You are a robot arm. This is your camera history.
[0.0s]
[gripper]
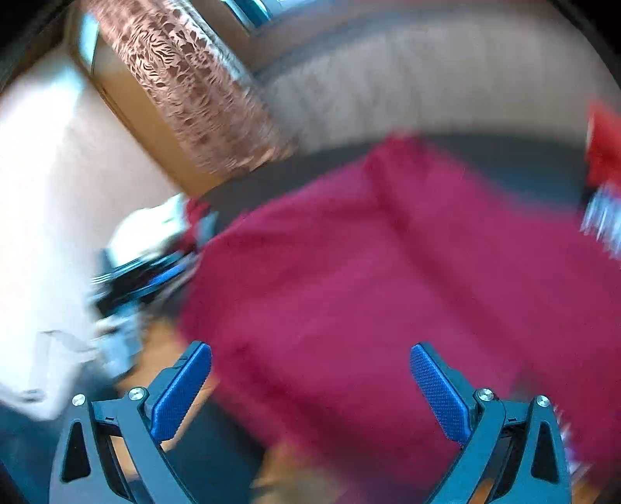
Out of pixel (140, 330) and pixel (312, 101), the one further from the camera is pixel (312, 101).
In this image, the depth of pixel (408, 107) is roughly 499 mm.
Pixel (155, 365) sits 260 mm from the camera.
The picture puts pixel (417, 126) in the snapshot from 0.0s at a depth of 536 mm.
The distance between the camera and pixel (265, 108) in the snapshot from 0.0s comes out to 662 mm.
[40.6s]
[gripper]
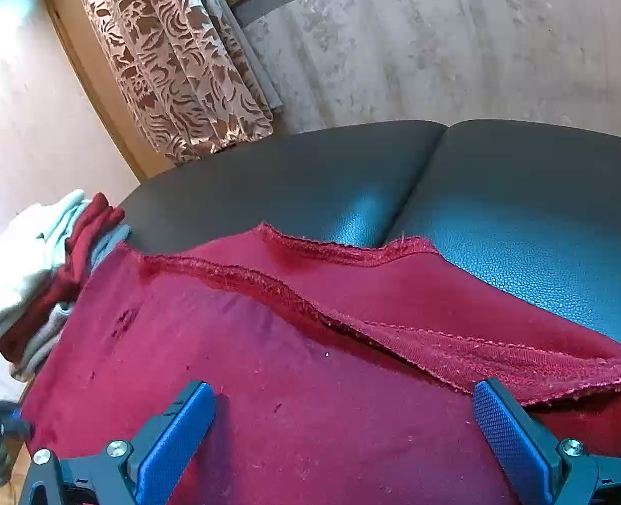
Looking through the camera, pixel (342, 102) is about 592 mm away.
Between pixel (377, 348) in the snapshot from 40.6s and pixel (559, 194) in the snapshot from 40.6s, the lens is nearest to pixel (377, 348) in the snapshot from 40.6s.
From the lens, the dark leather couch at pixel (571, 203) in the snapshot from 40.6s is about 165 mm away.
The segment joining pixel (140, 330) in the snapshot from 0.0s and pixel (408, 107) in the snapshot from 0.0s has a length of 778 mm.
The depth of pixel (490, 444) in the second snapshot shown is 77 mm.
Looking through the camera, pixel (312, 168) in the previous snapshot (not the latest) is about 486 mm away.
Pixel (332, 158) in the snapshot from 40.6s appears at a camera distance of 338 mm.
